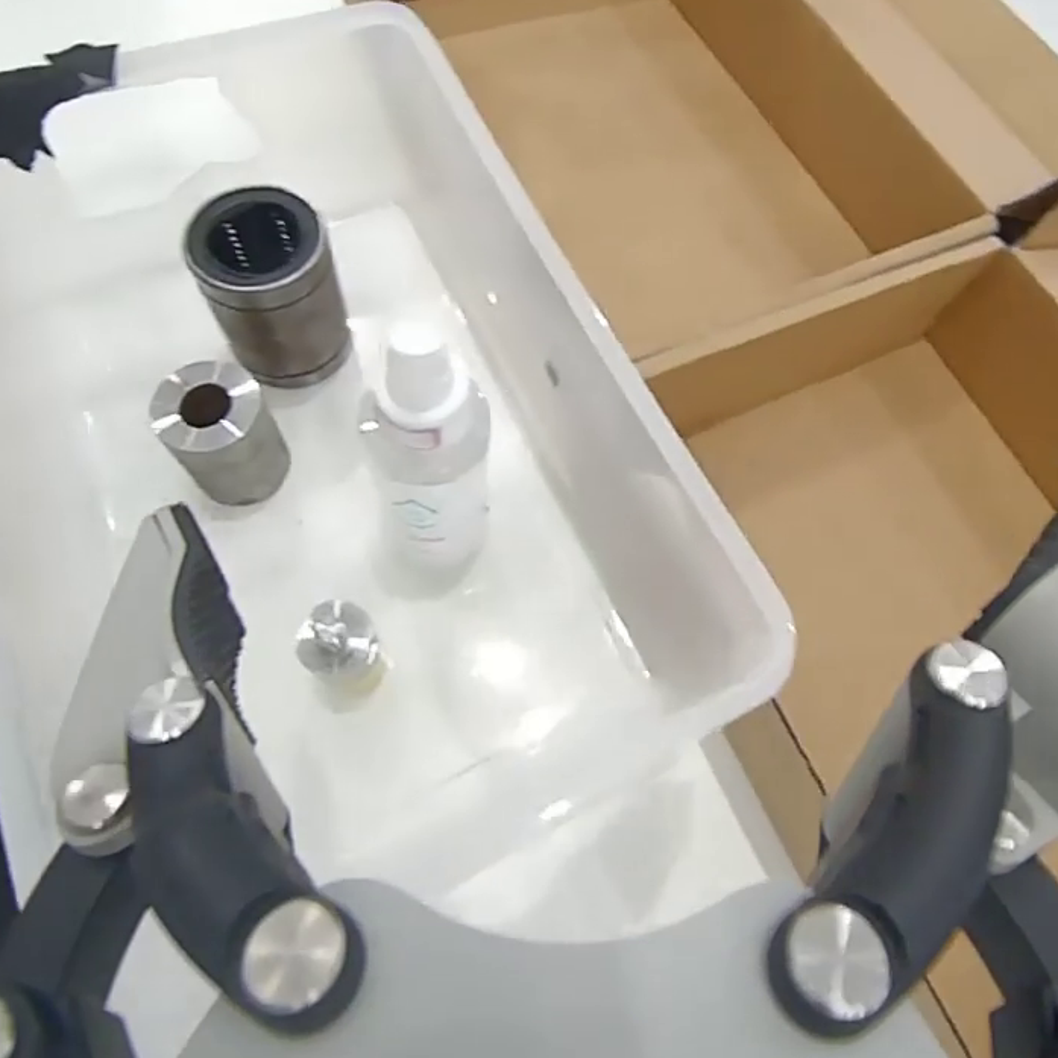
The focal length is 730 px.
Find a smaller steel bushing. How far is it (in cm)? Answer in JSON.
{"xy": [219, 430], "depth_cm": 25.3}
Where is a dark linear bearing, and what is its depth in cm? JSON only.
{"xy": [267, 289], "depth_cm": 25.8}
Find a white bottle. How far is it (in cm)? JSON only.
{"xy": [427, 460], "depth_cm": 20.7}
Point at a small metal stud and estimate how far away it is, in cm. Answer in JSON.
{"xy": [342, 650], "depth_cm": 23.3}
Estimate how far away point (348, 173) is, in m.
0.343
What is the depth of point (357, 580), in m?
0.287
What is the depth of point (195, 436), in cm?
25.0
